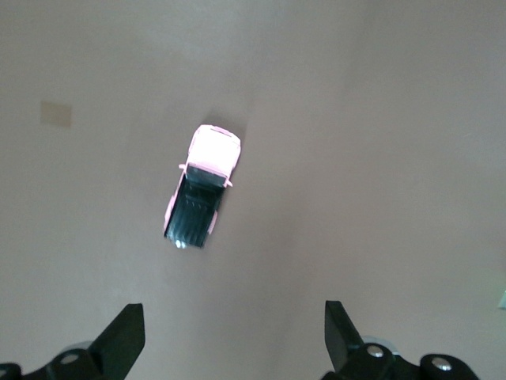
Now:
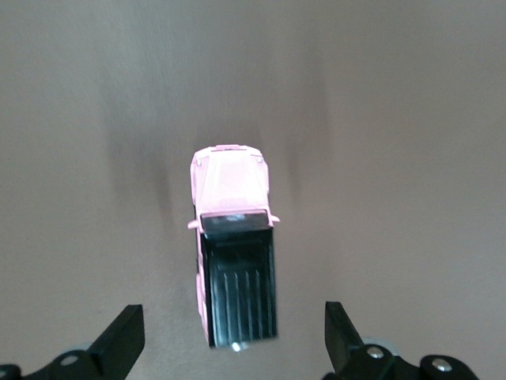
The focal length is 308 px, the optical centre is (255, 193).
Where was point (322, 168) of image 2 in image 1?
[250, 283]
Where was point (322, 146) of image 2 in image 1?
[255, 272]
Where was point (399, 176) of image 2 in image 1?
[294, 302]
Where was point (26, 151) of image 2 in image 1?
[91, 221]
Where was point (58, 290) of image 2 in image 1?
[80, 293]
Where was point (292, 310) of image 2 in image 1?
[201, 348]
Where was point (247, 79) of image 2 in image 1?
[227, 224]
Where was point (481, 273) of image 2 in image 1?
[320, 368]
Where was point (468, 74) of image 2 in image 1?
[361, 262]
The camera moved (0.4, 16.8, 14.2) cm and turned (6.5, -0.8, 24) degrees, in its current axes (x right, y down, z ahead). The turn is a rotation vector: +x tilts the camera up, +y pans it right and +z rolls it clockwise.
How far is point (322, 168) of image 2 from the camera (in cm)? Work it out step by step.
Same point in image 1: (250, 283)
Lens distortion: small
Corrected for the turn = (250, 283) rotated by (-6.5, 0.8, -24) degrees = (300, 314)
Disparity in y = 314 - 168 = 146 px
Pixels from centre = 314 - 193 = 121 px
Depth = (focal length × move down - pixels from centre × move ahead) / disparity = (308 × 16.8 - 121 × 14.2) / 146 = (5174.4 - 1718.2) / 146 = 3456.2 / 146 = 23.7 cm
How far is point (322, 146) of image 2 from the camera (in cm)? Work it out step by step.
Same point in image 1: (255, 272)
Lens distortion: small
Corrected for the turn = (255, 272) rotated by (-6.5, 0.8, -24) degrees = (300, 301)
Disparity in y = 301 - 146 = 155 px
Pixels from centre = 301 - 193 = 108 px
Depth = (focal length × move down - pixels from centre × move ahead) / disparity = (308 × 16.8 - 108 × 14.2) / 155 = (5174.4 - 1533.6) / 155 = 3640.8 / 155 = 23.5 cm
